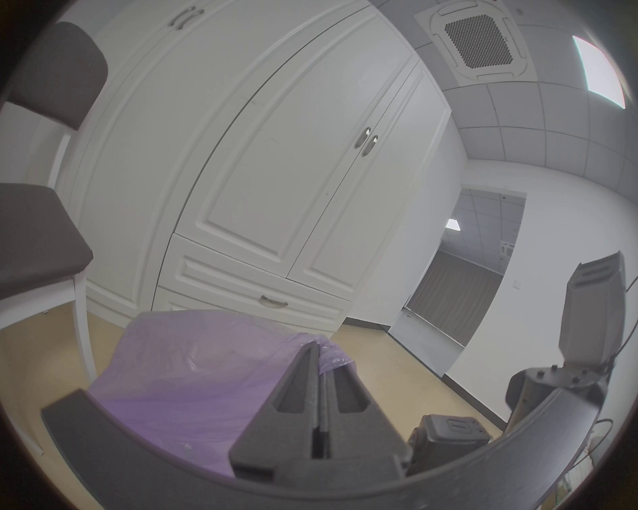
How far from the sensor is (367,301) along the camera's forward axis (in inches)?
71.32

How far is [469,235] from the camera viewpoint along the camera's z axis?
155.46 inches

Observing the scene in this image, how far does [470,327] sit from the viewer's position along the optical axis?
4.488 metres

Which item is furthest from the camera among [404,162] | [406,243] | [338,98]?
[406,243]

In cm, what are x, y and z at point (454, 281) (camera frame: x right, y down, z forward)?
(507.6, 97.0, 549.2)

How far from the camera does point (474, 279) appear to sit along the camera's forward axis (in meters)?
4.937

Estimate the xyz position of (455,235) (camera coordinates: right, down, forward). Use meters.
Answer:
(4.217, -0.591, 4.534)

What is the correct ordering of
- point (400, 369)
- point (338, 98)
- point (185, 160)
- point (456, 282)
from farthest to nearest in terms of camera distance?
point (456, 282) → point (400, 369) → point (338, 98) → point (185, 160)

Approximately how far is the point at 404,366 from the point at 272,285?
1617mm

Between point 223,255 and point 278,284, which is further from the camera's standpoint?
point 278,284

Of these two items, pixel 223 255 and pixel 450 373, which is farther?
pixel 450 373

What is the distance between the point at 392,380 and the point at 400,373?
23.6 centimetres

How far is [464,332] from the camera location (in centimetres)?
458.5

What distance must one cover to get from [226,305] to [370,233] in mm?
640

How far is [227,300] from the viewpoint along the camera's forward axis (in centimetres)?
54.8

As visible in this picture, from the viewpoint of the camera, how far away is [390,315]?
2174 mm

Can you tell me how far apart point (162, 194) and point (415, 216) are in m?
2.020

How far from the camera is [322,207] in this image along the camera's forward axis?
0.601 metres

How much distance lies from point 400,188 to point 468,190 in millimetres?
3216

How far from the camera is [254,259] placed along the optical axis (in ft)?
1.816

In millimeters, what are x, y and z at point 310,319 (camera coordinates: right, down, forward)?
(-37, 285, 745)

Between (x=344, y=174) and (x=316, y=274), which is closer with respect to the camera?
(x=344, y=174)

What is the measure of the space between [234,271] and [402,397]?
4.293 ft
